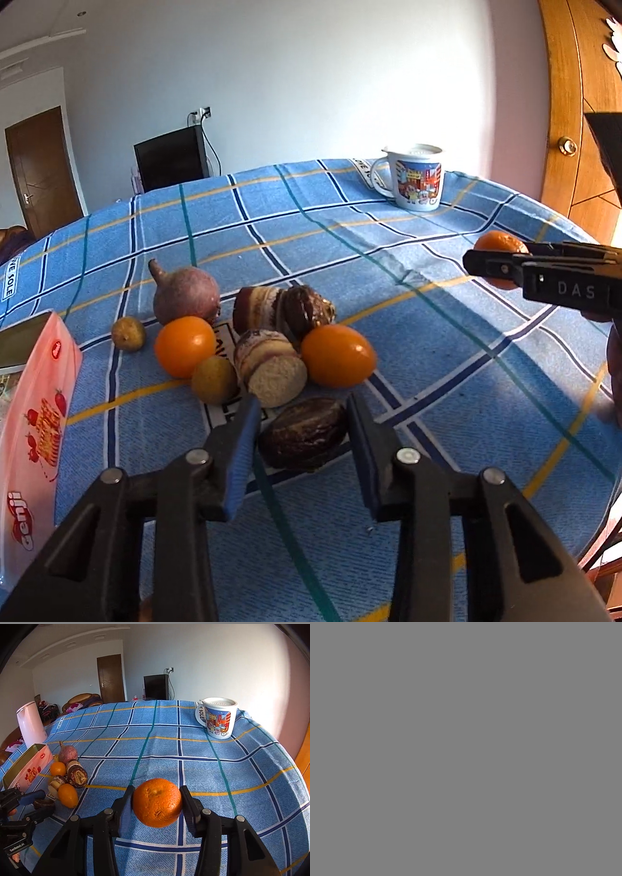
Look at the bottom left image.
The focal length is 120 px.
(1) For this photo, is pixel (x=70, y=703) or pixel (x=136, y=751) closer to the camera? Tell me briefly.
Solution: Pixel (x=136, y=751) is closer to the camera.
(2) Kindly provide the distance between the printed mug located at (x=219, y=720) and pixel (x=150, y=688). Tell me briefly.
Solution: Approximately 73.3in.
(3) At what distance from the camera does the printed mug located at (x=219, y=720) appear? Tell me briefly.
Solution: Roughly 9.9in from the viewpoint.
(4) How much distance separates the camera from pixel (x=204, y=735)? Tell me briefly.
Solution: Its depth is about 12.1in.
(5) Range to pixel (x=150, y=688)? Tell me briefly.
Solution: That's 69.2in.
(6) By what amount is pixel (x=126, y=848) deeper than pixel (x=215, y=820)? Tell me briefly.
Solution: Approximately 1.4in.
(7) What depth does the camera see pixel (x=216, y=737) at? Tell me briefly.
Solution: Somewhere near 11.3in.
